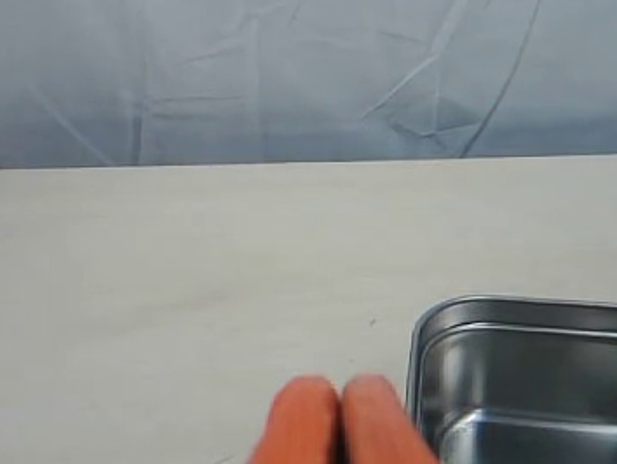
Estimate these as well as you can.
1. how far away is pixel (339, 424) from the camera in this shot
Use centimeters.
Approximately 10.1 cm.
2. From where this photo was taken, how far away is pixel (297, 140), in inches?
Approximately 30.0 in.
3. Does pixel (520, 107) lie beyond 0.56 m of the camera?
Yep.
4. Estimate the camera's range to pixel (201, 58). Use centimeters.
Approximately 72.4 cm.
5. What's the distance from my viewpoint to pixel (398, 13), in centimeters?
Approximately 70.7 cm.
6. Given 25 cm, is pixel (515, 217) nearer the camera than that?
Nope.
